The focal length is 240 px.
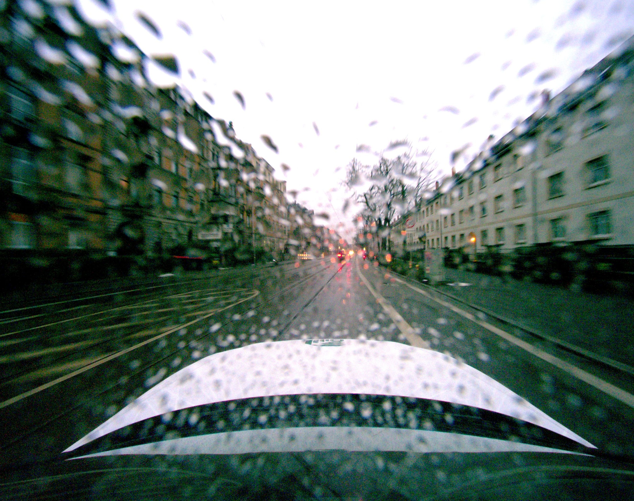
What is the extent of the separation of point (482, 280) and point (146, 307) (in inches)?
512

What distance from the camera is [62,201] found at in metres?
15.2

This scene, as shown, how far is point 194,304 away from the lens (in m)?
7.02

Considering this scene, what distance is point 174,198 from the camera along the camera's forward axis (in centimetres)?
2589

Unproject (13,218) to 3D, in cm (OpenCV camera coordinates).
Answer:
(-1868, -184, 1439)

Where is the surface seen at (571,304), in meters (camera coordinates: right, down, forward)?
(6.32, 1.38, 6.00)

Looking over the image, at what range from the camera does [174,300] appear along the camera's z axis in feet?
26.0

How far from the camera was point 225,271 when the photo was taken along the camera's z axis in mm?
19834

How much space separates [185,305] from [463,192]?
33679mm

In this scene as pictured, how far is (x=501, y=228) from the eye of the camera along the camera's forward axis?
22.5 meters

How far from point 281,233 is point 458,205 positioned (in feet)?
132

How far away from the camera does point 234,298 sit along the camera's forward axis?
7915mm

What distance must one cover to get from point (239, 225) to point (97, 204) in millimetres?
19081

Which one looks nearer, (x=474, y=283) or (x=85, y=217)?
(x=474, y=283)

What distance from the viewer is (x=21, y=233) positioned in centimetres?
1354

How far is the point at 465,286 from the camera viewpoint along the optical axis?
9.42m

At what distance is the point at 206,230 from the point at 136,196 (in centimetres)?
618

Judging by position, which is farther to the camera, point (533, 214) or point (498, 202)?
point (498, 202)

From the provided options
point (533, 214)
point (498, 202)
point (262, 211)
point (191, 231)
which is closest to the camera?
point (533, 214)

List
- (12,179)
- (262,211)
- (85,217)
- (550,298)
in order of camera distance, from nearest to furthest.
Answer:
1. (550,298)
2. (12,179)
3. (85,217)
4. (262,211)

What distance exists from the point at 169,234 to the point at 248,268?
848 cm

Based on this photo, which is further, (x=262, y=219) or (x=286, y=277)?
(x=286, y=277)

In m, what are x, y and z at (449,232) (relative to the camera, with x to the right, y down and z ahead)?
(18.74, -2.41, 34.80)
